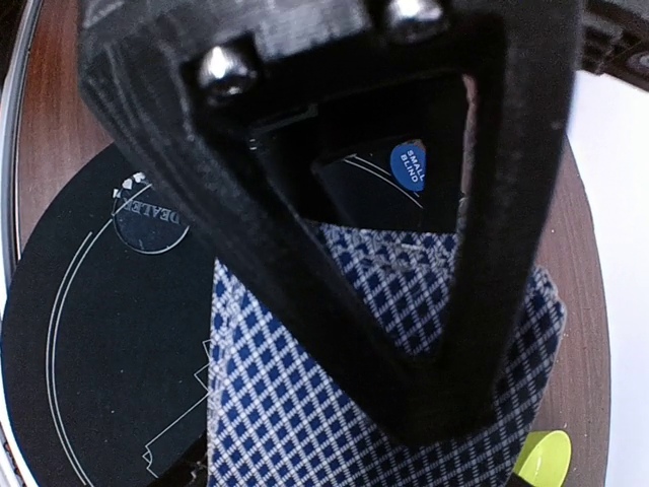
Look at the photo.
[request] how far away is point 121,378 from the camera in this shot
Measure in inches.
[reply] I'd estimate 8.1 in.
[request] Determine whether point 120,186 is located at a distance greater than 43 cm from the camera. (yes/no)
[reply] no
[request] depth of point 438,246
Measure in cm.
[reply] About 6.6 cm.
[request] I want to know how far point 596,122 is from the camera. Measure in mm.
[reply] Depth: 406 mm.
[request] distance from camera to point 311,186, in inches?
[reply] 4.1 in or so.
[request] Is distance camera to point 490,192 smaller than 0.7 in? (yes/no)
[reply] no
